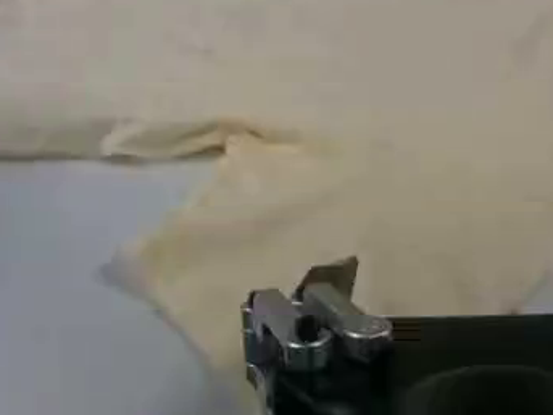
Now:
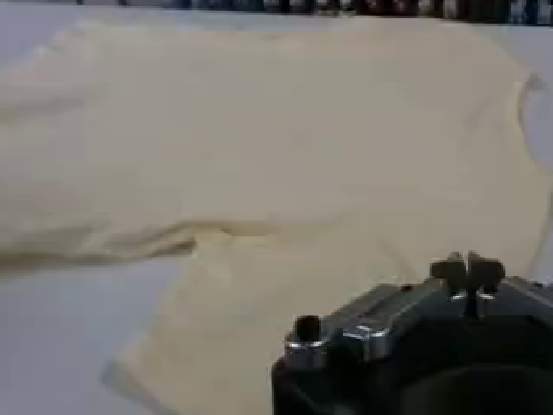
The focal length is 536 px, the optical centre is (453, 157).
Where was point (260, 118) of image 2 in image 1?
[265, 44]
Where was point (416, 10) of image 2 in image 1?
out of view
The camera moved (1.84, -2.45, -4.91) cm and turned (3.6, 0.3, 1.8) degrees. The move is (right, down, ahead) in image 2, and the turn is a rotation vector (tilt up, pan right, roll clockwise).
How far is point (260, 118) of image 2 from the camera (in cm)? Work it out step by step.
Same point in image 1: (265, 44)
Lens distortion: small
Without the rotation = (265, 44) rotated by (-3.6, -0.3, -1.8) degrees = (261, 84)
Disparity in y = 84 - 118 = -34 px
Pixels from centre = 84 - 157 = -73 px
Depth = (focal length * move down - pixels from centre * move ahead) / disparity = (536 * (-2.45) - (-73) * (-4.91)) / (-34) = (-1313.2 - 358.43) / (-34) = -1671.63 / (-34) = 49.2 cm
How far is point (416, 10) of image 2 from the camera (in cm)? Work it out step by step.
Same point in image 1: out of view, so can't triangulate
Depth by eye: about 148.4 cm
